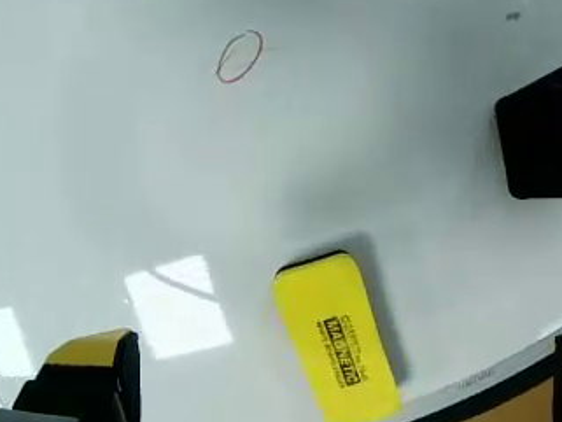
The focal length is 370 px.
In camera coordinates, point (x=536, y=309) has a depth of 8 inches.
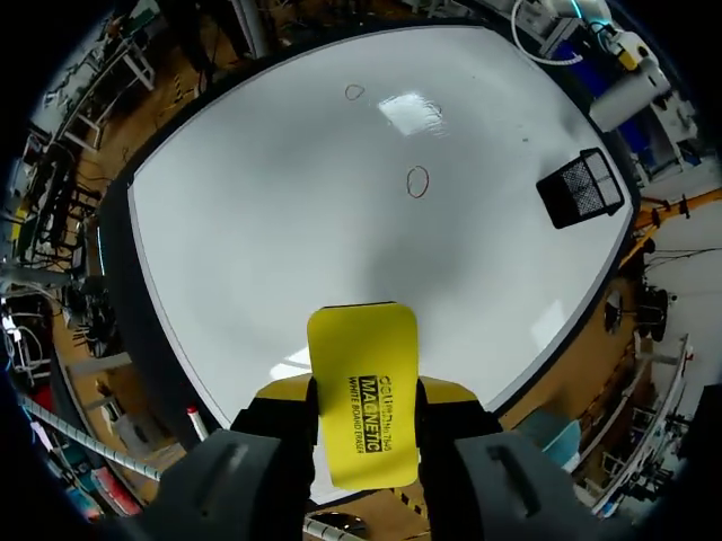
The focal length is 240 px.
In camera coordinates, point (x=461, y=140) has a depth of 10 inches.
